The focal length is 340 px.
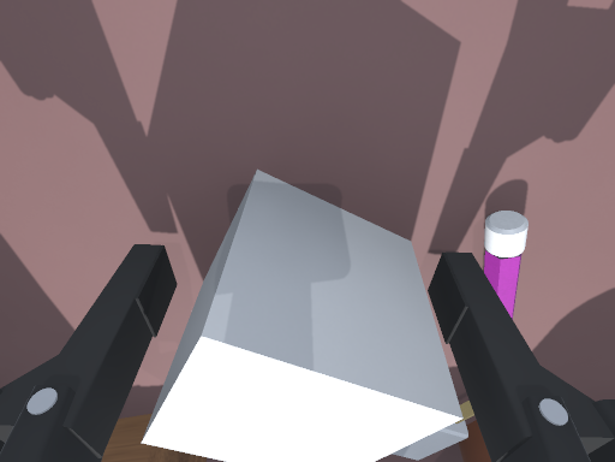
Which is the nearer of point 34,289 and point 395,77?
point 395,77

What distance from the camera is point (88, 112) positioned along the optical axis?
8.6 centimetres

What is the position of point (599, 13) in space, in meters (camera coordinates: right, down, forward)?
(0.059, -0.044, 0.068)

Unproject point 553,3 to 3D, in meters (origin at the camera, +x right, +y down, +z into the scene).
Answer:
(0.049, -0.046, 0.067)

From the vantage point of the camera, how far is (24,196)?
0.341 ft

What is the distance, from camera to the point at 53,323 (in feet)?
0.480

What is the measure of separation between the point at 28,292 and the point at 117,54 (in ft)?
0.361

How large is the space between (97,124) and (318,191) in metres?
0.061

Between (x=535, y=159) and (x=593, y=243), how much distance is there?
0.041 m

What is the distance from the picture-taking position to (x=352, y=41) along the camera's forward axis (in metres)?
0.073

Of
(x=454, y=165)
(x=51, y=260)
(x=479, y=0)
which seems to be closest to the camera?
(x=479, y=0)

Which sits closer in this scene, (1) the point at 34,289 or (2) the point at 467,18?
(2) the point at 467,18

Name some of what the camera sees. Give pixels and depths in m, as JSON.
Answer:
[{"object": "pencil", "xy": [505, 253], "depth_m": 0.096}, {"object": "cube", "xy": [305, 342], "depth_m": 0.061}]

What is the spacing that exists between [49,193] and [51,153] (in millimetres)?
15

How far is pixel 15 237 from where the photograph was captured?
0.378 feet

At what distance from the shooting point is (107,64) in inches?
3.09

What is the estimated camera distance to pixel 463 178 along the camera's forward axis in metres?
0.093

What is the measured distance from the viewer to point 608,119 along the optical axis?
81mm
